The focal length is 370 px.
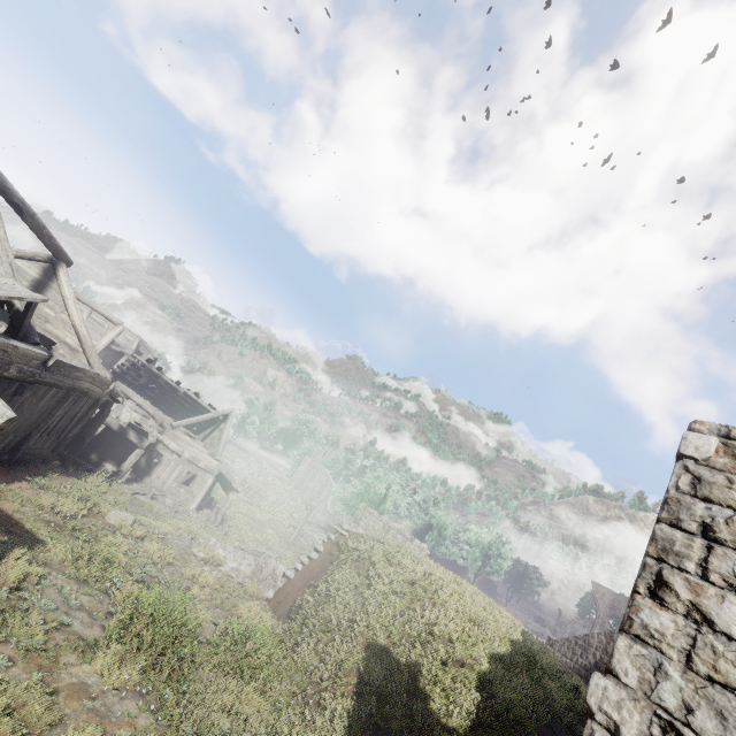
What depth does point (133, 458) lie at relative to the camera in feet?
62.2

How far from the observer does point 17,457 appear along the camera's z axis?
438 inches

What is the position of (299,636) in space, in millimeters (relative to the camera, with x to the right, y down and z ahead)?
(-1647, 6465, 8859)

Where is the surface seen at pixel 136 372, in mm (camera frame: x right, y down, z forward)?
(-16500, 287, 26203)

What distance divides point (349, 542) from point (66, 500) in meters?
8.09

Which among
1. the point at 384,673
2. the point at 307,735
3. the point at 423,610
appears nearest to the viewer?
the point at 307,735

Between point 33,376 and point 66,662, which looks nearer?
point 66,662

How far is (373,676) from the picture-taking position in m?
7.71

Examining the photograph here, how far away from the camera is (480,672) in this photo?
7621 mm

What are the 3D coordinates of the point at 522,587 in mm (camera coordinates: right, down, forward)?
(23538, 33338, 56000)

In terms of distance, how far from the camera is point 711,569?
2.96 m

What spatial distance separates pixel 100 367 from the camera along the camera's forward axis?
13781 mm

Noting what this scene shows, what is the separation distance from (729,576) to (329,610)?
28.7 feet

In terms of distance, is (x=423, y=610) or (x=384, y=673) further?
(x=423, y=610)

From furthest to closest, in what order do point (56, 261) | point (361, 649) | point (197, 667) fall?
point (56, 261) > point (361, 649) > point (197, 667)

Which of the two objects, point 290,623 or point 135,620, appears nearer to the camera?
point 135,620

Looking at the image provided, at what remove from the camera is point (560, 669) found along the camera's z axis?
10023mm

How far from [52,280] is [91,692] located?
1439 centimetres

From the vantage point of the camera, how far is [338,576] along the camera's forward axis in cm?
1029

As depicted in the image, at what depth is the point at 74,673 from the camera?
17.5ft

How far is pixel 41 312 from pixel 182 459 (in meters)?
11.6

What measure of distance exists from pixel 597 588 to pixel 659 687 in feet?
213

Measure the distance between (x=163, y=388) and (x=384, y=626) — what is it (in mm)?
24215
